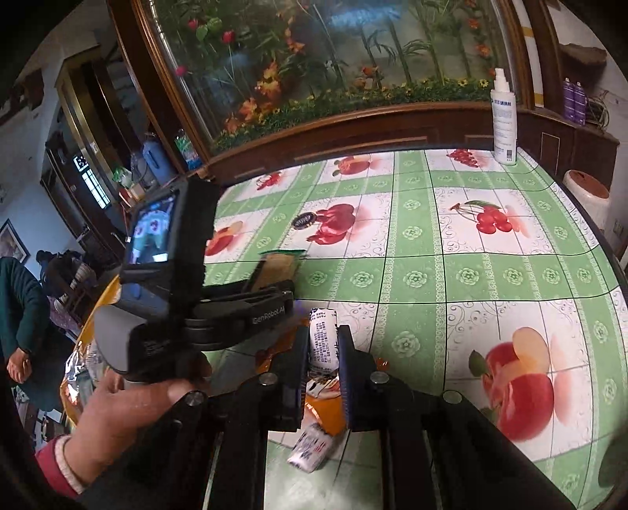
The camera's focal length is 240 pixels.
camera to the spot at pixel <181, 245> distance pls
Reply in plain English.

Measured from the camera, the spot at pixel <181, 245> is 4.5 inches away.

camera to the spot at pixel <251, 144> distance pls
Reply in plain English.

Measured from the camera, the spot at pixel <251, 144> is 44.7 inches away.

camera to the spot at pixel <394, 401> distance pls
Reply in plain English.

Measured from the camera, the spot at pixel <394, 401> is 2.5 inches away.

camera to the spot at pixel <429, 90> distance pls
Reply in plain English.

Measured from the camera, the spot at pixel <429, 90> is 31.0 inches away.

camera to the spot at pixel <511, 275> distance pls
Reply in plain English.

Measured from the camera, the spot at pixel <511, 275> is 7.0 inches away.

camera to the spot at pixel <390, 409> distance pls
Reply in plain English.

Measured from the camera, the spot at pixel <390, 409> is 2.4 inches away.

